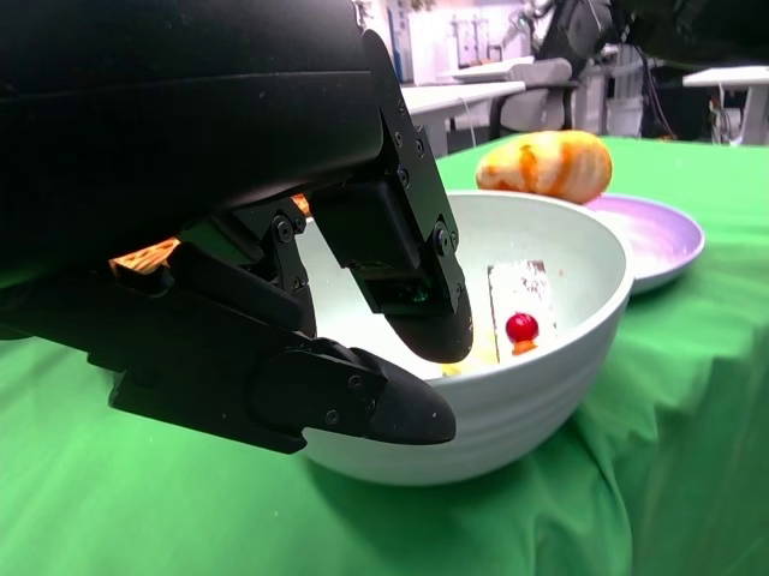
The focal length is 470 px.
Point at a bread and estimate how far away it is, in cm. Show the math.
Location: (543, 163)
Endpoints: (477, 167), (612, 167)
Apparent size = 612 - 477 = 135 px
True size: about 10.7 cm
Depth = focal length * true size / apparent size = 470 * 10.7 / 135 = 37.3 cm
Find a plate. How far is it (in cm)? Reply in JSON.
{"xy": [663, 234], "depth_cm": 40.4}
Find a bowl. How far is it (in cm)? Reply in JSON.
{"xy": [565, 348], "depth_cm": 15.3}
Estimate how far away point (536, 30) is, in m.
2.173
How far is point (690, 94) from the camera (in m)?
2.455
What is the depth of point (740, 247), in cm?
38.9
